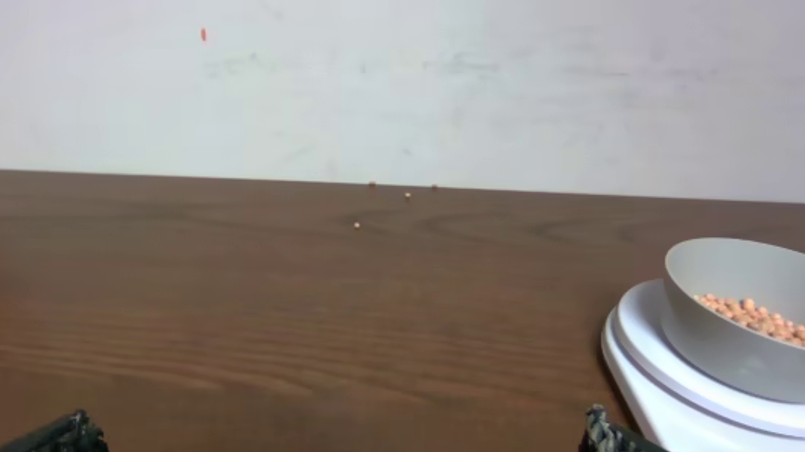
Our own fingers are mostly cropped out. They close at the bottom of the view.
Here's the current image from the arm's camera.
Tell the distance of the fingers tips to the scale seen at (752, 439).

289 mm.

From where this photo was taken, how far away is the bowl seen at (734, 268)?

332 mm.

To center the gripper on the bowl, go left or right?

Right.

